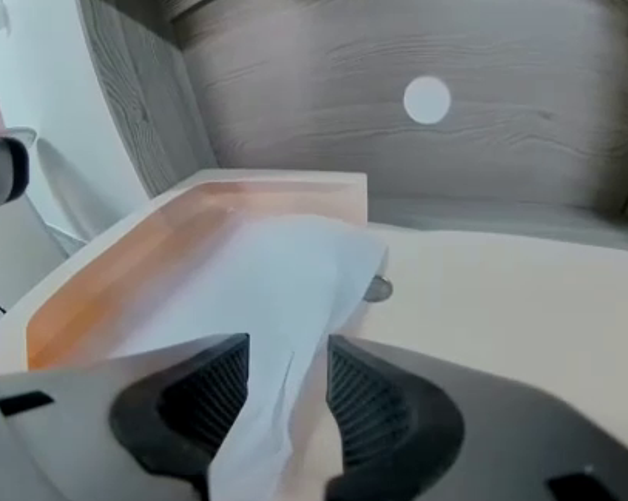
How far away does the peach tray @ (111, 273) sit from the point where this was shot? Roughly is fine. Answer in a sentence.
The distance between the camera and the peach tray @ (111, 273) comes out to 181 millimetres.

How far away from the viewer does point (238, 363) sit? Roughly is fine. Tell me briefly.
Point (238, 363) sits 102 millimetres from the camera.

point (190, 96) further from lens than point (491, 93)
Return a boolean.
true

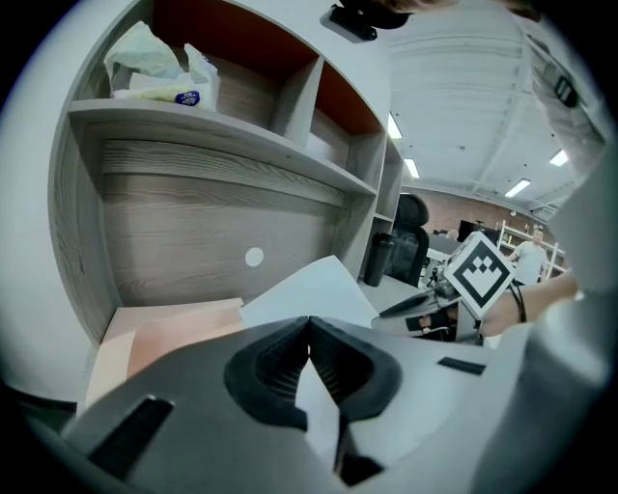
How far away does the paper @ (311, 288) sit from the point where this was shot? Roughly is fine. Answer in a sentence.
The distance between the camera and the paper @ (311, 288) comes out to 232 millimetres.

How far away from the viewer does point (353, 120) sit? Roughly is fine. Tell me briefly.
Point (353, 120) sits 347 millimetres from the camera.

point (234, 197) further from lens than point (183, 202)
Return a boolean.
true

